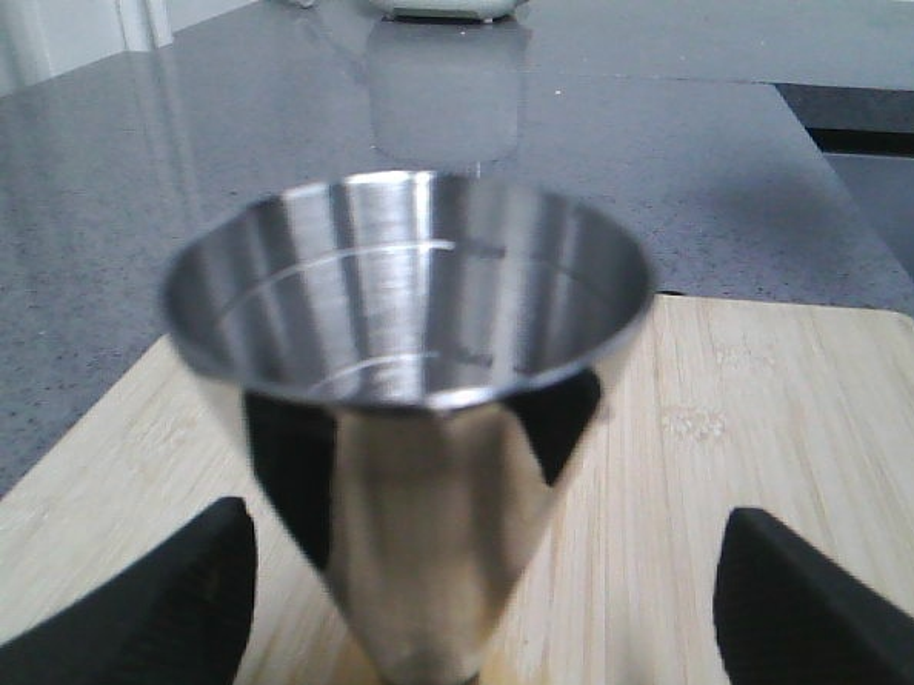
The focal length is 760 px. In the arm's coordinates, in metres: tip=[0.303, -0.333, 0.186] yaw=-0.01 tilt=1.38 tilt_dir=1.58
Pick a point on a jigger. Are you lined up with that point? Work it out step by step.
Jigger: pixel (405, 339)
Where the gripper would land if lowered straight down: (490, 554)
Error right in the image ≈ -0.011 m
Error up in the image ≈ 0.003 m
Image right, in the arm's axes = (cos(yaw), sin(yaw)) = (cos(-0.01), sin(-0.01)) = (1.000, -0.010)
Image up, in the arm's axes = (-sin(yaw), cos(yaw)) = (0.010, 1.000)
Move = error right × image right + error up × image up = -0.011 × (1.000, -0.010) + 0.003 × (0.010, 1.000) = (-0.011, 0.003) m
New position = tip + move = (0.303, -0.333) + (-0.011, 0.003) = (0.292, -0.330) m
Length of the move = √((-0.011)² + 0.003²) = 0.011 m
Lined up (within 0.02 m)? 0.011 < 0.02, so yes
